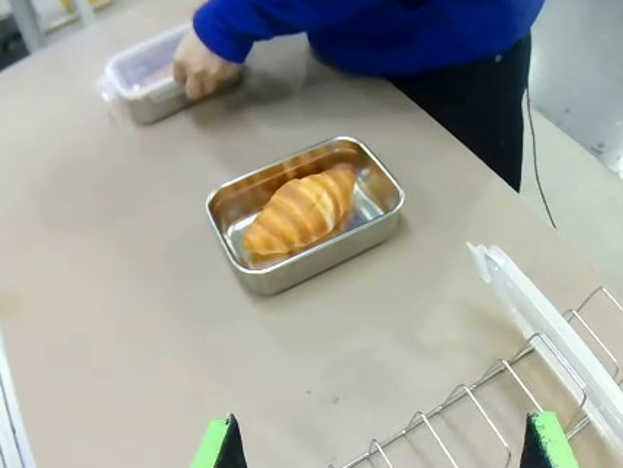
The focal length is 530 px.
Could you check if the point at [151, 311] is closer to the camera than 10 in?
no
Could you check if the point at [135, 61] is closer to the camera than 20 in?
no
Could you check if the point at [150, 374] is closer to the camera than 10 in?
no
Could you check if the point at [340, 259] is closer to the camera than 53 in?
yes
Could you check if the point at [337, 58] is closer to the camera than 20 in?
no
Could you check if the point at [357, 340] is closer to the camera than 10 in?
no
